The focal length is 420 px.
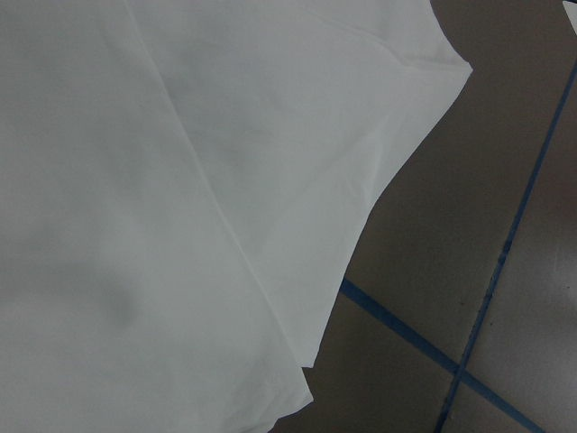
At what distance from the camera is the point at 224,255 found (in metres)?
0.23

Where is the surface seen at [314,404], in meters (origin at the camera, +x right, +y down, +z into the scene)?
(0.016, 0.121, 0.274)

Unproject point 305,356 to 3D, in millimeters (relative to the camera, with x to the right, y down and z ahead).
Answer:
(10, 82, 251)

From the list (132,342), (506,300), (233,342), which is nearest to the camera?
(132,342)

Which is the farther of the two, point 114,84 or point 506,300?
point 506,300

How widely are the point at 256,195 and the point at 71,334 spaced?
113mm

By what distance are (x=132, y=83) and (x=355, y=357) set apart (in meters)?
0.22

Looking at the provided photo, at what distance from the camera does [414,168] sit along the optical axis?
320 millimetres

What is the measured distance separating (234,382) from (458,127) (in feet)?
0.88

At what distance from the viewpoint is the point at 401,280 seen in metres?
0.32

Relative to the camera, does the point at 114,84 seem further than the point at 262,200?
No

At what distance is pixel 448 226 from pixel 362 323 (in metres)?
0.12

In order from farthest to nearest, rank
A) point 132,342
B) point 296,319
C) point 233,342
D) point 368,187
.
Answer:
point 368,187 → point 296,319 → point 233,342 → point 132,342

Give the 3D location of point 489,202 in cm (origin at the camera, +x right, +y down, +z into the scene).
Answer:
(18.4, -1.5, 38.3)

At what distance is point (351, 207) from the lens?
0.908 feet

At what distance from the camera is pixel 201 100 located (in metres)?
0.22

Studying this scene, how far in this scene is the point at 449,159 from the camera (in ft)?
1.13

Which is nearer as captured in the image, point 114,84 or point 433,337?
point 114,84

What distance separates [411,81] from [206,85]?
166mm

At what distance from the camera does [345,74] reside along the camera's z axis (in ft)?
0.89

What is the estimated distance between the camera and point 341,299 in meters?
0.28

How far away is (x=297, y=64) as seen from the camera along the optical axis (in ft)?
0.82

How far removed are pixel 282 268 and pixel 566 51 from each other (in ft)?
1.42
